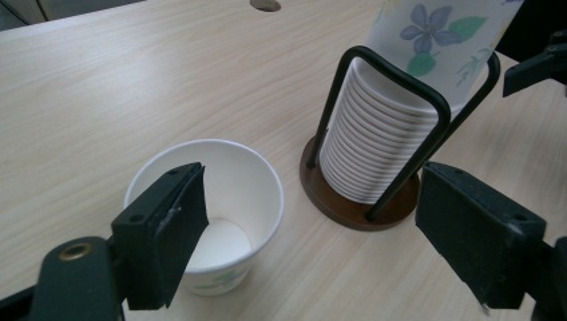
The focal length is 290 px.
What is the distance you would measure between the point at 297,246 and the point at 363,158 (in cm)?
8.1

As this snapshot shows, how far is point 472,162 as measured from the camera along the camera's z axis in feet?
1.00

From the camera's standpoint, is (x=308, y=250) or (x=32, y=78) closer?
(x=308, y=250)

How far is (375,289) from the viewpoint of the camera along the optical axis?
8.09 inches

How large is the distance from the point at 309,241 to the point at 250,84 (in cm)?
18.6

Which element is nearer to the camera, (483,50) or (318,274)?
(483,50)

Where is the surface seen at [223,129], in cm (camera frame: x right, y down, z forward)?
(-5.7, -3.0, 27.6)

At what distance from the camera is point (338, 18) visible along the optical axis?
45.8 centimetres

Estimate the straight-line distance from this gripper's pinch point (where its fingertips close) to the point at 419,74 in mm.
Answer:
84

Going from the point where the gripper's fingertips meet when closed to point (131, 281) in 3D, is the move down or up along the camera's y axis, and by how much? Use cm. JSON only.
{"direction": "down", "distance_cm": 2.1}

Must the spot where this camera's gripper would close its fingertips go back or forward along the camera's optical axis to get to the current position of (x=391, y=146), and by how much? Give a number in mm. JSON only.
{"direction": "forward", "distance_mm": 68}

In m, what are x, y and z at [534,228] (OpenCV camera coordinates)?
(0.054, 0.014, 0.062)

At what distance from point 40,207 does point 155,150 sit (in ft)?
0.29

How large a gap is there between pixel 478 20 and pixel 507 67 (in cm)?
42.7

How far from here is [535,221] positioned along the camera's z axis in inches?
2.46

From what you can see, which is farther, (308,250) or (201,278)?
(308,250)

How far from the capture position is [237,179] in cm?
19.0

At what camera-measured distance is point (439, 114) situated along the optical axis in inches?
5.62

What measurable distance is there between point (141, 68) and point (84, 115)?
8.1cm

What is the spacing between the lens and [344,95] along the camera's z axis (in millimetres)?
190

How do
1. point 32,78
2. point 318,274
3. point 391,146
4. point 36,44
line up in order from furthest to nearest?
point 36,44
point 32,78
point 318,274
point 391,146

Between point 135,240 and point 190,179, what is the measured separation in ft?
0.09

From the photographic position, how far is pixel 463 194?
0.07 m

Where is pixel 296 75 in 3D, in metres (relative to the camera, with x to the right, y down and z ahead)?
(0.015, -0.102, 0.346)

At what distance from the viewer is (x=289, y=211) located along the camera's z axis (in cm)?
23.3

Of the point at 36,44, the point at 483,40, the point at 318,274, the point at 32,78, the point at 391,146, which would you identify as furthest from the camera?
the point at 36,44

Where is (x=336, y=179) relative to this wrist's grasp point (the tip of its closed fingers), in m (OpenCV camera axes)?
(0.032, 0.008, 0.117)
